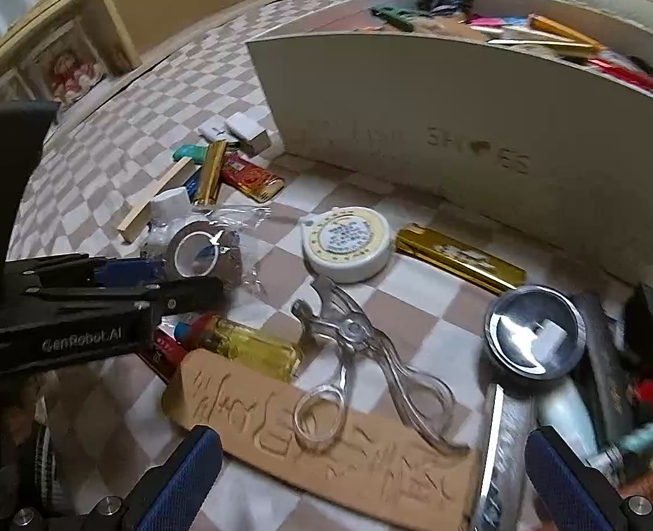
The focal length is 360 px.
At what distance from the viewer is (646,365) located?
118 millimetres

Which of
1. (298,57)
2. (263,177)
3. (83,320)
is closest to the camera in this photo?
(83,320)

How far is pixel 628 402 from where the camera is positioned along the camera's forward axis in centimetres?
11.1

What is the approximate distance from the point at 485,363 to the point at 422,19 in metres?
0.297

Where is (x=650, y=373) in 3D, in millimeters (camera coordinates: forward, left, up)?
(117, -161, -47)

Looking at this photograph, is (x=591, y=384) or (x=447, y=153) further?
(x=447, y=153)

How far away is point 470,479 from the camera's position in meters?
0.123

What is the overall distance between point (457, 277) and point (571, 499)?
0.483ft

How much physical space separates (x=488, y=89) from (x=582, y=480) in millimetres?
174

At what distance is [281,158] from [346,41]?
14.6 cm

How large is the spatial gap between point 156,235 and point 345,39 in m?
0.185

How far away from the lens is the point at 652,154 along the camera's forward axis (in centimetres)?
10.7

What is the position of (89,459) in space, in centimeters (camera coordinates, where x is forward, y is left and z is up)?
(17.2, 16.4, -11.6)

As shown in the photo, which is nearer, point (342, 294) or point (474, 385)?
point (474, 385)

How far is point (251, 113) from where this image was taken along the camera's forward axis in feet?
1.300

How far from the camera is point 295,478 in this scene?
0.139 m

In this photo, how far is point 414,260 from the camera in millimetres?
211

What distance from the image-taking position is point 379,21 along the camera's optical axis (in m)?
0.331

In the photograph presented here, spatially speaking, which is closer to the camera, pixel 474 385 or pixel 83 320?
pixel 83 320

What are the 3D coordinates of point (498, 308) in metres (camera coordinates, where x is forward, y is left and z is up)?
(0.153, -0.080, -0.018)

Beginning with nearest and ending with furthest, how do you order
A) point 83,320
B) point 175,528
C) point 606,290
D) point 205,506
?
point 175,528, point 83,320, point 205,506, point 606,290

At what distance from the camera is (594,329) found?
0.448ft

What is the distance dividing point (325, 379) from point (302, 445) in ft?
0.121
